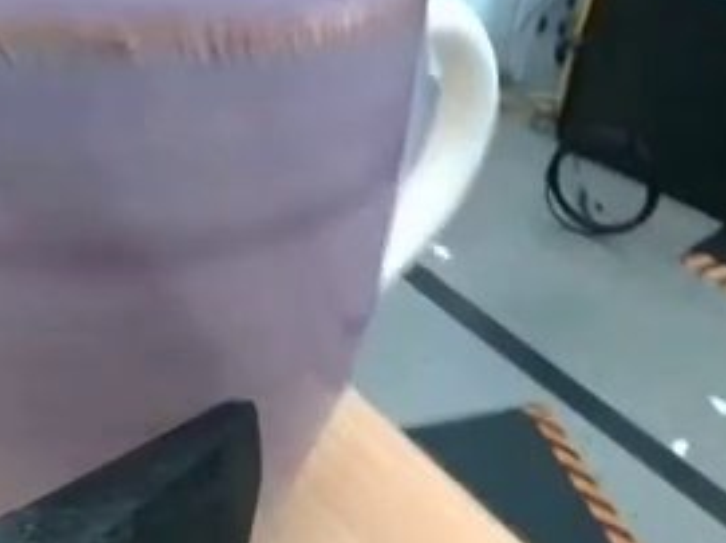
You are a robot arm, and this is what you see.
### Measure the spot at (523, 477) to the spot at (539, 234), straight line. (Unit: metres) Just the number.
0.79

### I'd like the distance from the camera to the spot at (550, 175). (Unit: metres) Just the number.
2.22

### what depth is the spot at (529, 94) at
(Unit: metres) Just the number.
2.43

### What's the spatial distance between the spot at (215, 533) and the spot at (529, 94) in metres? Just the number.
2.45

